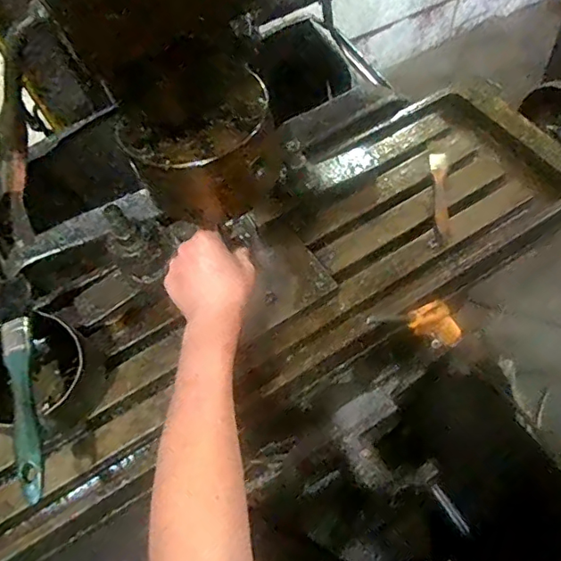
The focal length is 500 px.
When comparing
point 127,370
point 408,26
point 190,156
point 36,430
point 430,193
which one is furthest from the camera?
point 408,26

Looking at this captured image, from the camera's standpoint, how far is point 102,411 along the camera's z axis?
518 millimetres

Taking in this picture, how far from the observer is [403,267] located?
0.545m

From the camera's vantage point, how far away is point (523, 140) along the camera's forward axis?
1.985ft

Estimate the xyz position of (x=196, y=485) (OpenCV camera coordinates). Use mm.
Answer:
(-52, 130, 331)

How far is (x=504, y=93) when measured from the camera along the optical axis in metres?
2.040

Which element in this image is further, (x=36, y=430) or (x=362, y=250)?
(x=362, y=250)

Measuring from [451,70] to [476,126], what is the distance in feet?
5.662

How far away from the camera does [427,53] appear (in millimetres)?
2068

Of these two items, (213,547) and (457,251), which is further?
(457,251)

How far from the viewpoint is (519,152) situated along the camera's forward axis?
60.7 cm

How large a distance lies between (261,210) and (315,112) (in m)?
0.181

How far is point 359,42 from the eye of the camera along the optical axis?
6.427 feet

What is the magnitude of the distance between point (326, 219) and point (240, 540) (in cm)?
36.2

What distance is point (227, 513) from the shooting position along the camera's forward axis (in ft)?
1.083

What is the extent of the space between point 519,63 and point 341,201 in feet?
6.788

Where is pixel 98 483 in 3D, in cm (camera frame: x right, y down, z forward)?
(-16.7, 18.9, 49.3)

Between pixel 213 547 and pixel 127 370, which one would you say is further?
pixel 127 370

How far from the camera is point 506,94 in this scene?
2.036 m

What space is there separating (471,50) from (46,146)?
203.1 centimetres

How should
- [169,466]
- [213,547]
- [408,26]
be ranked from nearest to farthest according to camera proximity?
[213,547]
[169,466]
[408,26]

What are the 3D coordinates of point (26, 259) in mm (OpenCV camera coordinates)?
(-289, -25, 609)

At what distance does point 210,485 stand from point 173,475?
0.98 inches
